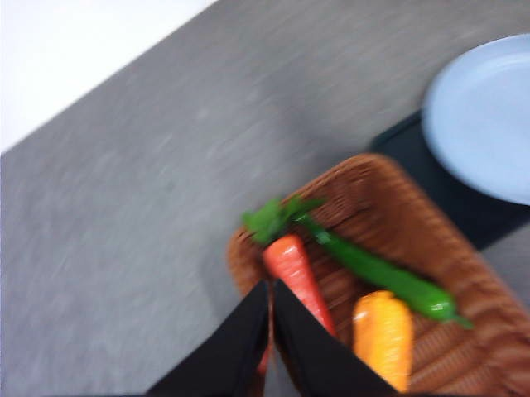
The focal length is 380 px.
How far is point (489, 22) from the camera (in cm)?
46.9
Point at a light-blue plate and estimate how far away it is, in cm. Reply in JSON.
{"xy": [477, 101], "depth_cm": 42.8}
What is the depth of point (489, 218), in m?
0.38
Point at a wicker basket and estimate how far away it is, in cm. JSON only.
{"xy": [374, 207], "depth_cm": 41.0}
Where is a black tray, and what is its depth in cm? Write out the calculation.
Location: (484, 218)
Edge pixels: (394, 126), (507, 231)
Span in the image = √((507 - 394)² + (231 - 126)²) = 154 px
Actual span ≈ 16.7 cm
Depth = focal length · actual span / span in the image = 380 · 16.7 / 154 = 41.2 cm
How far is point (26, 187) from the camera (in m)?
0.64
